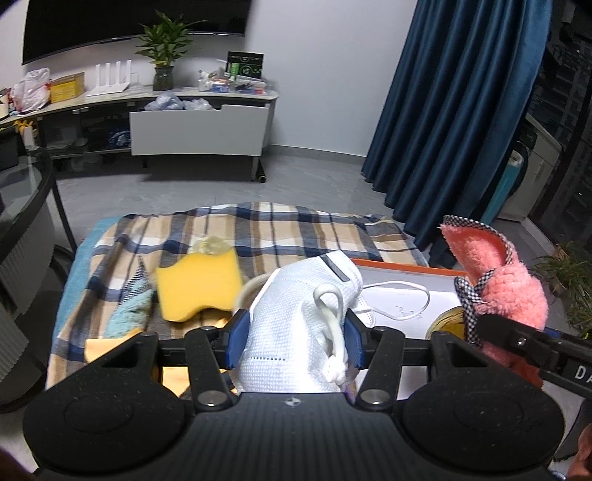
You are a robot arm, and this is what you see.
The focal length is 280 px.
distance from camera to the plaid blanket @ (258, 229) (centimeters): 43.4
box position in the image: (407, 292)
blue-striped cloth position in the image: (129, 314)
